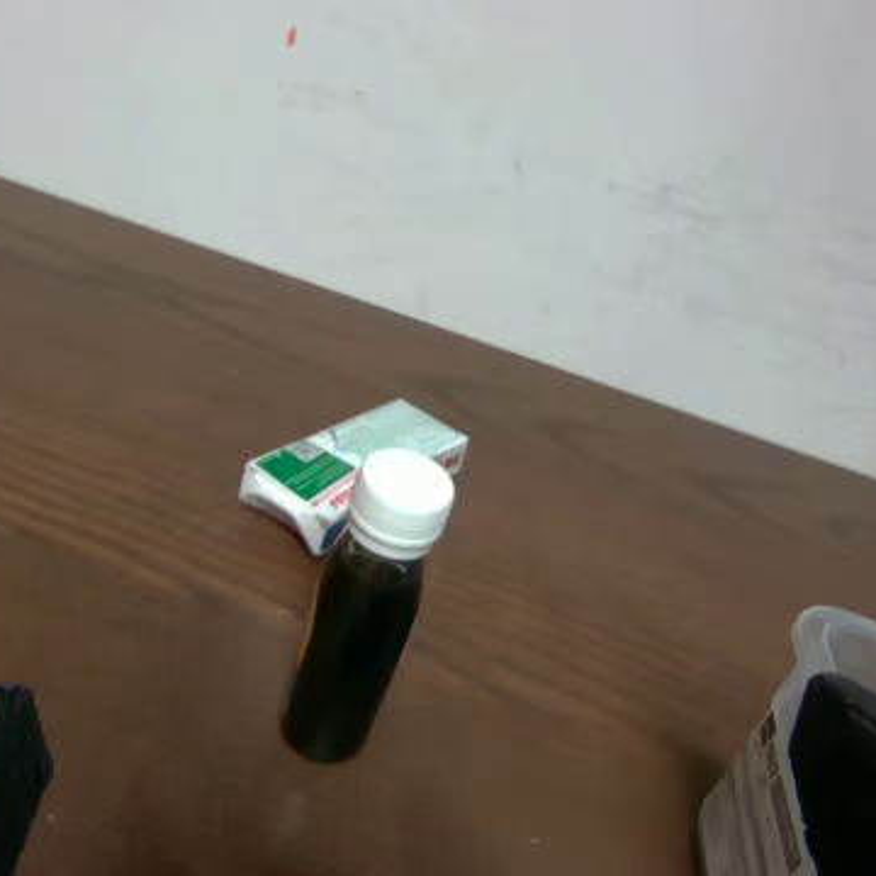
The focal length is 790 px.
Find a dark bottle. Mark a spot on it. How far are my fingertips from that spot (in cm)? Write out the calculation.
Where the fingertips would meet: at (392, 719), depth ≈ 9.5 cm
Dark bottle: at (402, 495), depth ≈ 23.0 cm
Ahead = object depth − fingertip depth = 23.0 − 9.5 = 13.5 cm
Right of the fingertips ≈ 0.2 cm
Down from the fingertips ≈ -1.8 cm
Straight-line distance = √(ahead² + right² + down²) = √(13.5² + 0.2² + (-1.8)²) = 13.6 cm
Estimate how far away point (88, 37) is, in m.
0.567
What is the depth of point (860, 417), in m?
0.593
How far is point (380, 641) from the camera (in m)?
0.247
